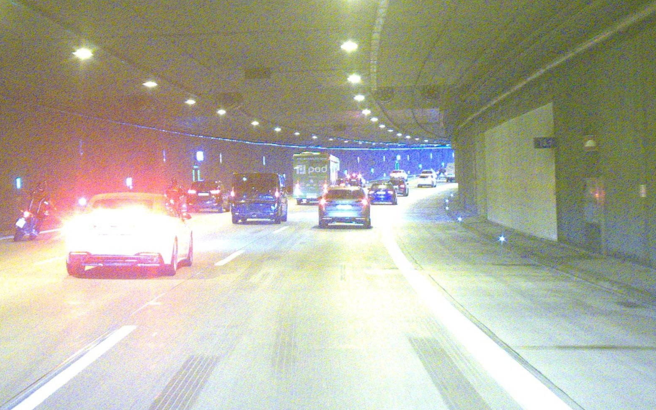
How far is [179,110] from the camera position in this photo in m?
71.4

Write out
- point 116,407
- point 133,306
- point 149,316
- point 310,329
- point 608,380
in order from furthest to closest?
point 133,306 > point 149,316 > point 310,329 > point 608,380 > point 116,407

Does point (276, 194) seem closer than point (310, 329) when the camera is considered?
No

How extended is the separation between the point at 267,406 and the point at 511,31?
2621 cm

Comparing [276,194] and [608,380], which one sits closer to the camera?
[608,380]

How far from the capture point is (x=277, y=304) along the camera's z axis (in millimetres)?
18225

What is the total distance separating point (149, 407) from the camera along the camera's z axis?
9905 mm

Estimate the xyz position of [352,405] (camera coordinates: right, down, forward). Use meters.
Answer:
(0.17, 1.38, 9.95)

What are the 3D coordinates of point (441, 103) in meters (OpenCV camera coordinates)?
(5.61, -4.98, 71.01)

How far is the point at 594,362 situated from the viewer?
12.6 metres

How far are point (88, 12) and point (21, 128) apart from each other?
62.1 ft

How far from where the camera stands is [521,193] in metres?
44.1

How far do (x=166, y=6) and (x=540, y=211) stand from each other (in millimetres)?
14721

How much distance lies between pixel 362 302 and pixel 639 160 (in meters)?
8.28

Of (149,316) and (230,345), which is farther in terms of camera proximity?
(149,316)

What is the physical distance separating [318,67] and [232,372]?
3335cm

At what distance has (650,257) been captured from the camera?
24.5m

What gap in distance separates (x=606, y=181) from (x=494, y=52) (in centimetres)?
1311

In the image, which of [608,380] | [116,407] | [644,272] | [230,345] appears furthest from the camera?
[644,272]

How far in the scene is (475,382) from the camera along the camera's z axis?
11.1m

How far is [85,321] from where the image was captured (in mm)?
15836

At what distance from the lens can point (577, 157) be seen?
31972 millimetres

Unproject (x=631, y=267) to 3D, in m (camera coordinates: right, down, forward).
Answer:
(5.12, 1.04, 24.25)
